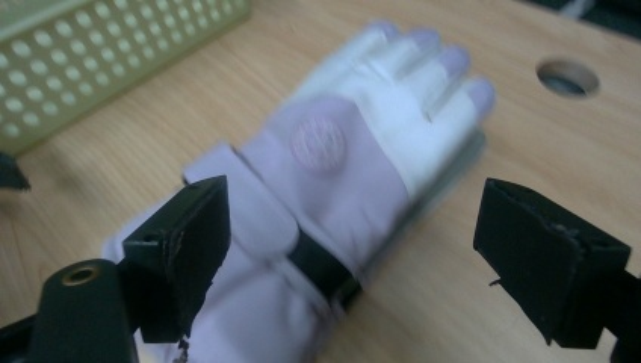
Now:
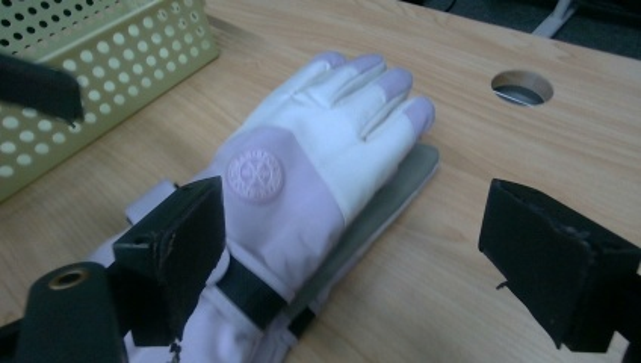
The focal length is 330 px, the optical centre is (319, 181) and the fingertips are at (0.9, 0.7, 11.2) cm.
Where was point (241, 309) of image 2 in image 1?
[310, 280]
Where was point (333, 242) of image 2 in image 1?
[398, 220]
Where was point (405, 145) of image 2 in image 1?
[469, 128]
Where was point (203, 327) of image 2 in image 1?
[273, 296]
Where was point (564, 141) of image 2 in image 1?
[608, 137]
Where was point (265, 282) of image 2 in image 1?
[332, 254]
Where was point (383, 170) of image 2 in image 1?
[447, 151]
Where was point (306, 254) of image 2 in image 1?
[371, 230]
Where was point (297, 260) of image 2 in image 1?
[363, 235]
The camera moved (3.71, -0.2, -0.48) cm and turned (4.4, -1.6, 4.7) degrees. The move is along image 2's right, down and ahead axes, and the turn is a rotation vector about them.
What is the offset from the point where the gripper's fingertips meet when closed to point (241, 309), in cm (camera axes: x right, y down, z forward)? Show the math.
In image 1: (310, 280)
Lens distortion: small
With the camera's turn undone = (310, 280) rotated by (-4.4, 1.6, -4.7) degrees = (329, 308)
Parallax in x = 329 − 241 = 88 px
Pixels from centre = 329 − 319 = 10 px
Depth = (focal length × move right − pixels from centre × move ahead) ÷ parallax = (330 × 3.71 − 10 × (-0.48)) ÷ 88 = (1224.3 − (-4.8)) ÷ 88 = 1229.1 ÷ 88 = 14.0 cm
Right of the camera = (x − centre x) × depth ÷ focal length = (241 − 319) × 14.0 ÷ 330 = -3.3 cm
Down from the camera = (y − centre y) × depth ÷ focal length = (309 − 181) × 14.0 ÷ 330 = 5.4 cm
From the fingertips = (right, down, depth) − fingertips = (-3.3, 5.4, 14.0) − (0.9, 0.7, 11.2) = (-4.2, 4.7, 2.8) cm
Between the fingers? no
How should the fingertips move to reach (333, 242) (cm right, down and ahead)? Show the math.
In image 1: (398, 220)
Lens distortion: small
With the camera's turn undone = (398, 220) rotated by (-4.4, 1.6, -4.7) degrees = (413, 239)
Parallax in x = 413 − 333 = 80 px
Pixels from centre = 413 − 319 = 94 px
Depth = (focal length × move right − pixels from centre × move ahead) ÷ parallax = (330 × 3.71 − 94 × (-0.48)) ÷ 80 = (1224.3 − (-45.12)) ÷ 80 = 1269.42 ÷ 80 = 15.9 cm
Right of the camera = (x − centre x) × depth ÷ focal length = (333 − 319) × 15.9 ÷ 330 = 0.7 cm
Down from the camera = (y − centre y) × depth ÷ focal length = (242 − 181) × 15.9 ÷ 330 = 2.9 cm
From the fingertips = (right, down, depth) − fingertips = (0.7, 2.9, 15.9) − (0.9, 0.7, 11.2) = (-0.2, 2.2, 4.7) cm
Between the fingers? no
